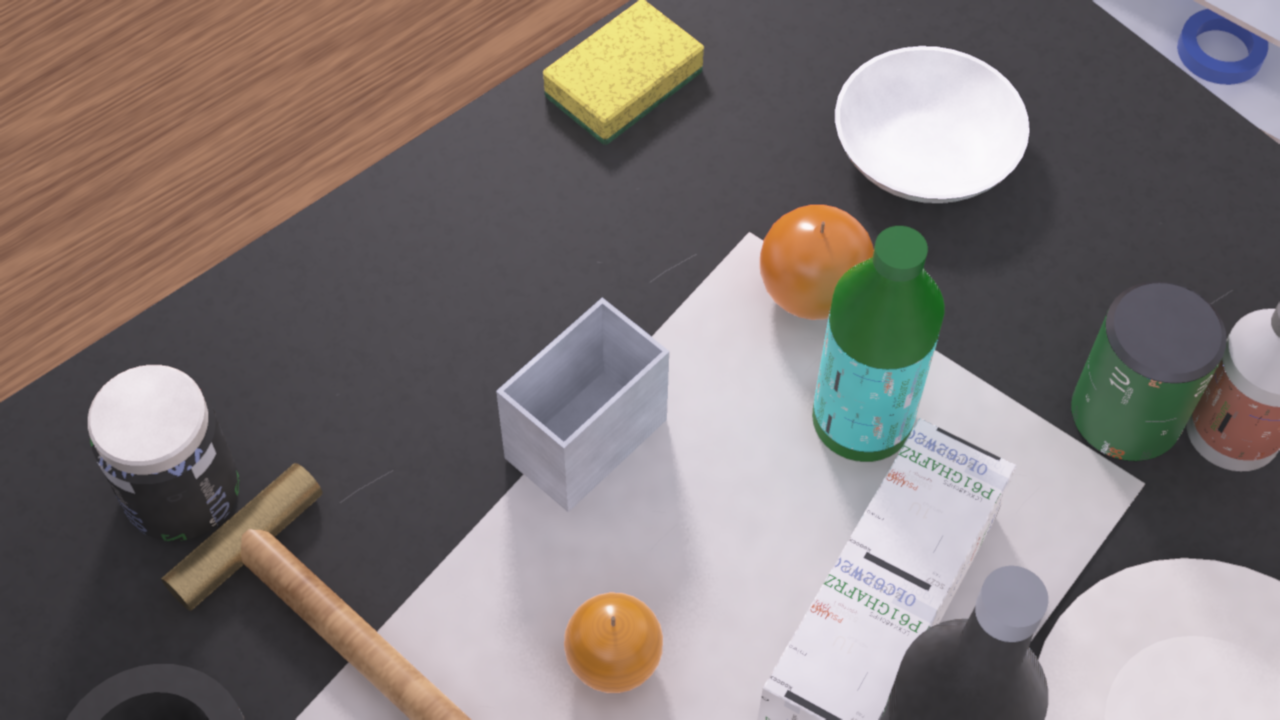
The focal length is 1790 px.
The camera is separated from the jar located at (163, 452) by 106.4 centimetres.
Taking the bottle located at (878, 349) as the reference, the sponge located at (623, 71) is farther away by 25.5 centimetres.
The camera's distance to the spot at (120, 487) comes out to 108.9 centimetres.
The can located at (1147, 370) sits 109.2 centimetres from the camera.
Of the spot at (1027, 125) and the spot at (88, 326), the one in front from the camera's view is the spot at (1027, 125).
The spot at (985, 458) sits 109.9 centimetres from the camera.
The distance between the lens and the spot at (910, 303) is 104.5 centimetres.
